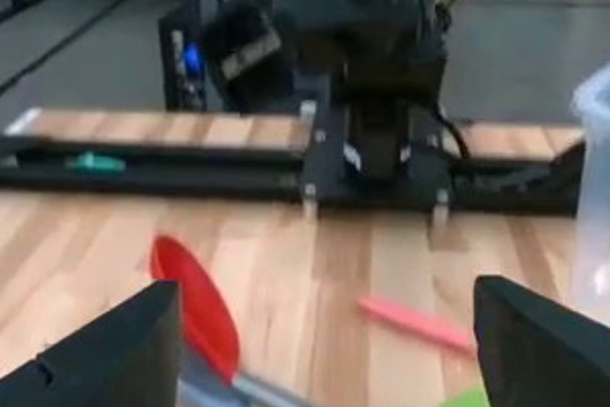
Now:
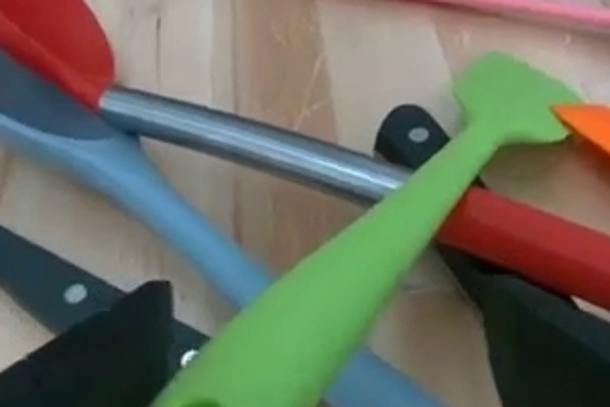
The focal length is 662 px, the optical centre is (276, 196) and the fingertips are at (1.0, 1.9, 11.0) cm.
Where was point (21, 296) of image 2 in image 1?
out of view
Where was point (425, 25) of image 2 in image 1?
[435, 357]
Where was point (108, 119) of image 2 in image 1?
[235, 391]
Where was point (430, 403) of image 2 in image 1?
out of view
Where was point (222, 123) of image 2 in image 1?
out of view
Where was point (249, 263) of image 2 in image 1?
out of view
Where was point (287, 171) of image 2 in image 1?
out of view
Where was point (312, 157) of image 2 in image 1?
out of view
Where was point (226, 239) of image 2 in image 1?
out of view
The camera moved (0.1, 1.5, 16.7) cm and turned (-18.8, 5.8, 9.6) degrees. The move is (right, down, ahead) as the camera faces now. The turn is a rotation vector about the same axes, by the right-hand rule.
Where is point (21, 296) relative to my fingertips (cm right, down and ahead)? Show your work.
Same point in image 1: out of view, so can't triangulate
Depth ~ 17.9 cm
Right of the camera = (x - centre x) * depth / focal length = (21 - 276) * 17.9 / 662 = -6.9 cm
Down from the camera = (y - centre y) * depth / focal length = (296 - 196) * 17.9 / 662 = 2.7 cm
Offset = (right, down, depth) - fingertips = (-6.9, 2.7, 17.9) - (1.0, 1.9, 11.0) = (-7.9, 0.8, 6.9) cm
Is that point where the fingertips would close? no
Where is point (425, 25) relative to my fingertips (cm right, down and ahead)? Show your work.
Same point in image 1: (435, 357)
Lens distortion: small
Corrected for the turn = (435, 357) rotated by (18.8, -5.8, -9.6) degrees = (369, 114)
Shift in y = 114 - 25 = 89 px
Pixels from centre = 114 - 196 = -82 px
Depth = (focal length * move down - pixels from centre * move ahead) / shift = (662 * 1.5 - (-82) * 16.7) / 89 = (993 - (-1369.4)) / 89 = 2362.4 / 89 = 26.5 cm
Right of the camera = (x - centre x) * depth / focal length = (425 - 276) * 26.5 / 662 = 6.0 cm
Down from the camera = (y - centre y) * depth / focal length = (25 - 196) * 26.5 / 662 = -6.8 cm
Offset = (right, down, depth) - fingertips = (6.0, -6.8, 26.5) - (1.0, 1.9, 11.0) = (5.0, -8.7, 15.5) cm
Is that point where the fingertips would close? no
